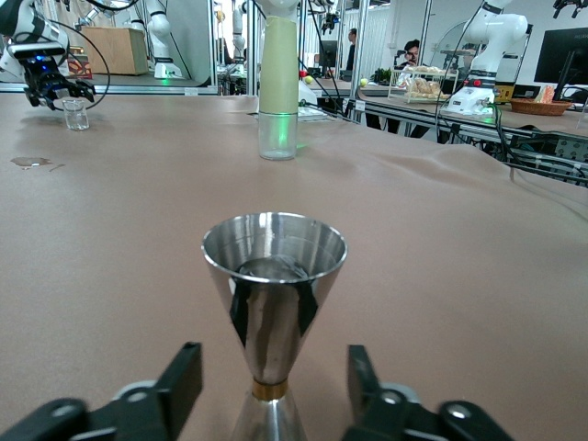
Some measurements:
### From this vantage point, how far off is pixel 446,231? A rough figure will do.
~41 cm

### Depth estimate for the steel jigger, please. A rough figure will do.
~11 cm

